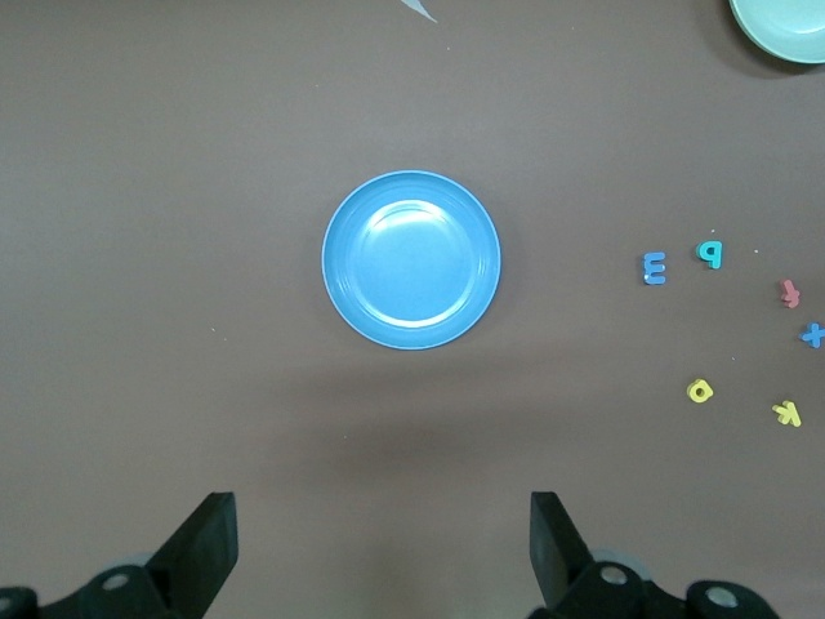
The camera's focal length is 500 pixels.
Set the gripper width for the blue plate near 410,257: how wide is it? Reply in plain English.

The blue plate near 410,257 is roughly 0.196 m across.

